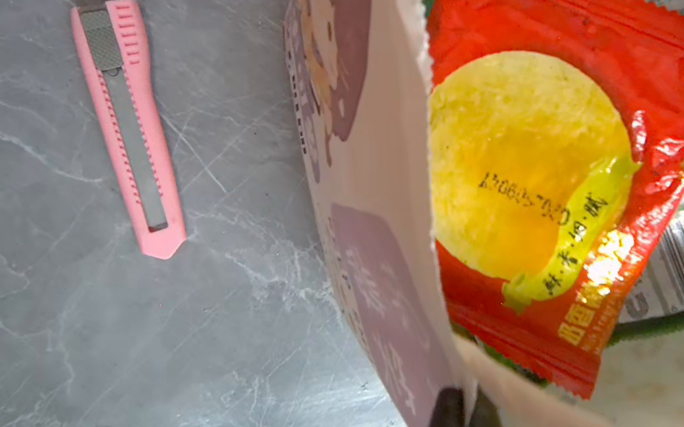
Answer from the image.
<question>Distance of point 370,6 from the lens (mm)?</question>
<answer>91 mm</answer>
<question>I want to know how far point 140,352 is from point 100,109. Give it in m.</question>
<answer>0.135 m</answer>
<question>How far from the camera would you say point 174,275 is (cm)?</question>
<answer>34.4 cm</answer>
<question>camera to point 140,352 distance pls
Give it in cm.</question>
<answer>34.6 cm</answer>
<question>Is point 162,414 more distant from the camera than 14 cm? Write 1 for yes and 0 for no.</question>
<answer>1</answer>
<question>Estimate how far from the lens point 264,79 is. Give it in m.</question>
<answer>0.340 m</answer>
